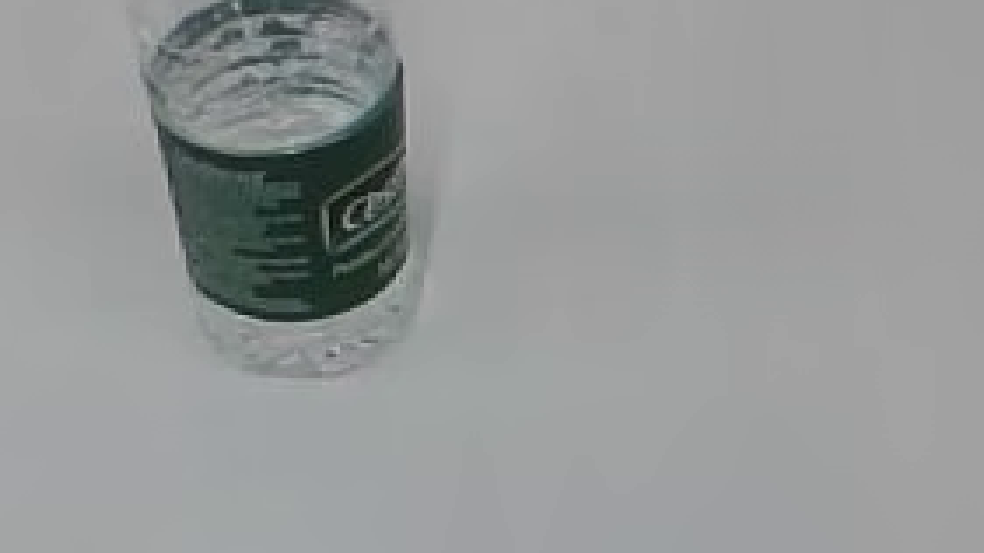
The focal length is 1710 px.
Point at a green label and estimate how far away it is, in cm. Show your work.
Position in the image: (292, 239)
Opposite edges: (184, 237), (406, 184)
Span in the image = √((406 - 184)² + (237 - 184)²) = 228 px
Physical span ≈ 5.4 cm
Depth = focal length · physical span / span in the image = 1710 · 5.4 / 228 = 40.5 cm
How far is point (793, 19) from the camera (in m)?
0.524
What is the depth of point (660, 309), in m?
0.453
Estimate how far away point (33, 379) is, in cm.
44.8
